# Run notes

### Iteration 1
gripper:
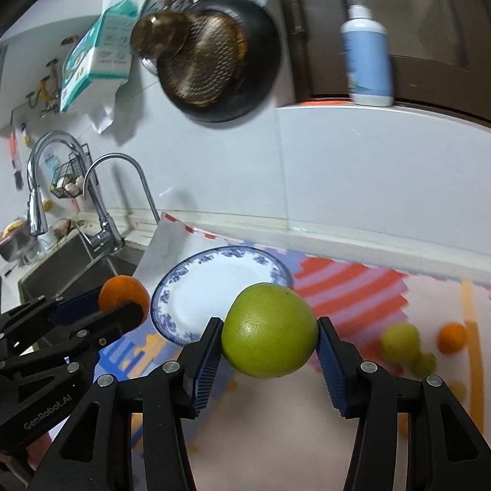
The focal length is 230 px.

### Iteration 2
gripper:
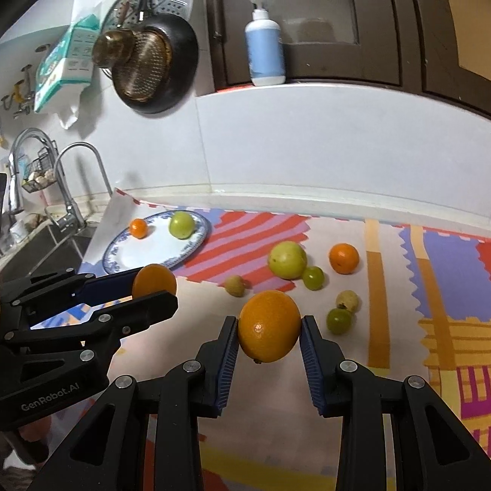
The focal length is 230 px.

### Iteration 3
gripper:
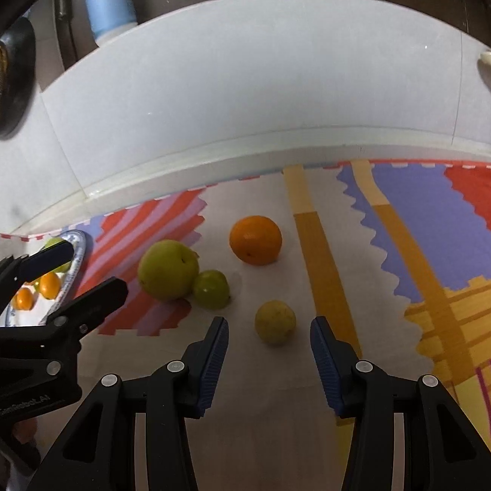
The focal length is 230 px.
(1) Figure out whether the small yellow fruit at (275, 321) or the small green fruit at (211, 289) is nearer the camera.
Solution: small yellow fruit
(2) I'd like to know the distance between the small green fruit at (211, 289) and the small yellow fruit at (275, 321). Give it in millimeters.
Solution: 54
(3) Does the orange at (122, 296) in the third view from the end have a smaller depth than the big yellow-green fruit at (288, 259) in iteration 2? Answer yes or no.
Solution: Yes
